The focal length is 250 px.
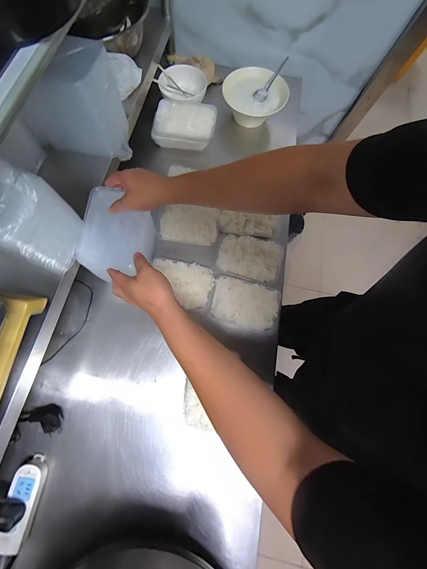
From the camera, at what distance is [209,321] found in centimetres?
60.5

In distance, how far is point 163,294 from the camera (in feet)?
1.227

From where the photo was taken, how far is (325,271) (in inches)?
56.12

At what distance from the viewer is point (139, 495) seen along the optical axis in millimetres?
551

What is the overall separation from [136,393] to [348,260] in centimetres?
124.8

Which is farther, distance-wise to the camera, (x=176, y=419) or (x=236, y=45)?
(x=236, y=45)

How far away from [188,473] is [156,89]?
1009mm

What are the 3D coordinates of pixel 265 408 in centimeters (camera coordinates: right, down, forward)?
(5.4, 13.1, 29.5)

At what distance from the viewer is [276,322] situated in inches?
24.37

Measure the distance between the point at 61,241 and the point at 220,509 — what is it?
0.609 m

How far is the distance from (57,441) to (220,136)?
0.924 meters

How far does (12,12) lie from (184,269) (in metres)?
0.501

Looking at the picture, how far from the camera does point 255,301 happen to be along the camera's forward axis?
61.5 cm

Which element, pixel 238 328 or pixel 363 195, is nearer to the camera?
pixel 363 195

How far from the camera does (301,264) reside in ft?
4.681

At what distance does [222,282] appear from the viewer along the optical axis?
61.6cm

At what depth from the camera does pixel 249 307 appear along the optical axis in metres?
0.612

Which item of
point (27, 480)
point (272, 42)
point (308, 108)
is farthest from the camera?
point (308, 108)

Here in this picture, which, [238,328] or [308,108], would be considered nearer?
[238,328]

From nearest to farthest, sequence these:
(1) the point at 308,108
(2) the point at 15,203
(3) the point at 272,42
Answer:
(2) the point at 15,203 → (3) the point at 272,42 → (1) the point at 308,108

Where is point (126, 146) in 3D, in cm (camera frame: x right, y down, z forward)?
(-21.2, -33.9, 55.4)

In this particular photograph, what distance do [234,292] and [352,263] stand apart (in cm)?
103.7

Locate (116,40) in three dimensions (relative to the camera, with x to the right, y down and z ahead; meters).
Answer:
(-0.243, -0.612, 0.534)
